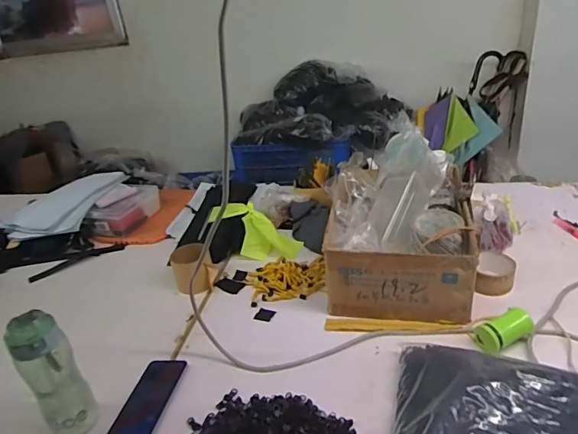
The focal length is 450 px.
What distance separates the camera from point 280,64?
248.2 cm

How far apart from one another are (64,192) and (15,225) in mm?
187

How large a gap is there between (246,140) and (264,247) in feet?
4.794

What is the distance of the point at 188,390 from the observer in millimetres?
720

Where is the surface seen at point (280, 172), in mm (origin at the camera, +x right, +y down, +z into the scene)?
(-45, -230, 2332)

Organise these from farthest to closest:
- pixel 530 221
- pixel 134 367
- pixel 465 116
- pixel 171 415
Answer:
pixel 465 116 > pixel 530 221 > pixel 134 367 > pixel 171 415

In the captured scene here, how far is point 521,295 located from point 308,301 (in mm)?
402

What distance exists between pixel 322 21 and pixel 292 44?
0.642 ft

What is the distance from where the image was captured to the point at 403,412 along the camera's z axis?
2.058 feet

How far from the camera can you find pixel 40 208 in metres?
1.245

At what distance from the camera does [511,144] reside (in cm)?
232.7

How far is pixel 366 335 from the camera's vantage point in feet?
2.637

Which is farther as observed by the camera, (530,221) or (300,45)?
(300,45)

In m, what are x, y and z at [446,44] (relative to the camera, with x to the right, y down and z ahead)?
(0.855, -0.934, 2.457)

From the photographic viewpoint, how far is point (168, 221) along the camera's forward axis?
1.248 m

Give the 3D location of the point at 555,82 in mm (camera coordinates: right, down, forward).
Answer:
(1340, -679, 2281)

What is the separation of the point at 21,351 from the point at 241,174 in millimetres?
1867

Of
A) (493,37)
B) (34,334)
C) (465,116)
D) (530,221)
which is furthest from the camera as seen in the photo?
(493,37)

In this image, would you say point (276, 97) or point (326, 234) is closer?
point (326, 234)

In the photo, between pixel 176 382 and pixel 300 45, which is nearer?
pixel 176 382

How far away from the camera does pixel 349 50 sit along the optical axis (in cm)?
247.0

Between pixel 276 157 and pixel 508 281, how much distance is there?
156.6cm

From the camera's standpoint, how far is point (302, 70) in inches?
95.74
